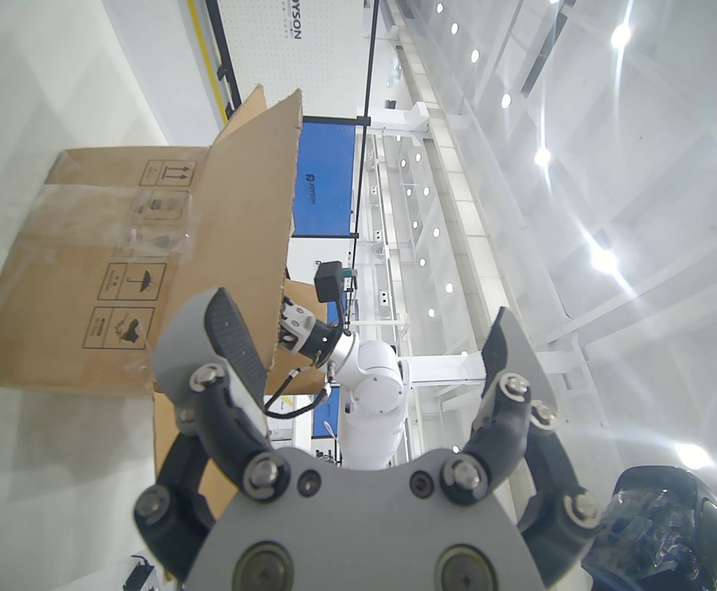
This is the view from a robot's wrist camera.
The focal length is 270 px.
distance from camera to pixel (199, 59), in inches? Around 63.9 in
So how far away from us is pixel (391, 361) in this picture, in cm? Around 41.4 cm
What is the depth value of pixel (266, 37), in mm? Around 1704 mm
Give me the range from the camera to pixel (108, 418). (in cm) Around 32.4 cm
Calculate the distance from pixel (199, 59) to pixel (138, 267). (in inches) Around 88.0 in
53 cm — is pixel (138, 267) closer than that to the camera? Yes
